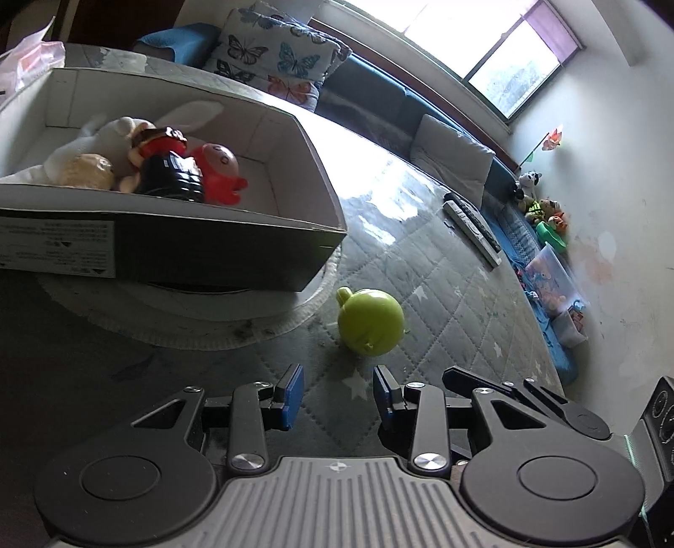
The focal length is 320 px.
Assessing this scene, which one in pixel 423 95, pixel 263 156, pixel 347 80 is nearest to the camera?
pixel 263 156

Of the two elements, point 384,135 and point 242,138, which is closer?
point 242,138

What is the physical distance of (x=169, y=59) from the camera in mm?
777

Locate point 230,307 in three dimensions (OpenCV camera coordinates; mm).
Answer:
(-76, 8, 209)

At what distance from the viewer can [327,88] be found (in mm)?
1496

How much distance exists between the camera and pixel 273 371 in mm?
197

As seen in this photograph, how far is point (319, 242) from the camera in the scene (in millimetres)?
203

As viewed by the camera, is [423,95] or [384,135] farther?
[423,95]

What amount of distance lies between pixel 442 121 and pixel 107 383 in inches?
85.14

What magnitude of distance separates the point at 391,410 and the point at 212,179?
0.205 metres

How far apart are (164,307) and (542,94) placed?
3.408 metres

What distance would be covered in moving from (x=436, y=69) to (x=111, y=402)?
9.154 feet

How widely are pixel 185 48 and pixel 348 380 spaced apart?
1.343 metres

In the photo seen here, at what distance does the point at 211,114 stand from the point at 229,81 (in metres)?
0.291

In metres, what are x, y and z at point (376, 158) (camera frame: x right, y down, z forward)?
(0.067, -0.252, 0.532)

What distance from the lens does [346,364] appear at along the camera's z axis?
23.2 centimetres

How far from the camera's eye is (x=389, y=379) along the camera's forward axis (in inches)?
4.95

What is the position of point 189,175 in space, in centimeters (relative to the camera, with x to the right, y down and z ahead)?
(-9.8, -7.9, 17.7)

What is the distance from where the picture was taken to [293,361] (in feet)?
0.686

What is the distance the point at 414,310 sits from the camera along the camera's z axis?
1.044ft

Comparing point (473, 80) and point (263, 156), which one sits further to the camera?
point (473, 80)

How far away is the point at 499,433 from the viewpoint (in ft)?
0.218

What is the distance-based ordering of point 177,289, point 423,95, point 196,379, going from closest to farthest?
point 196,379, point 177,289, point 423,95
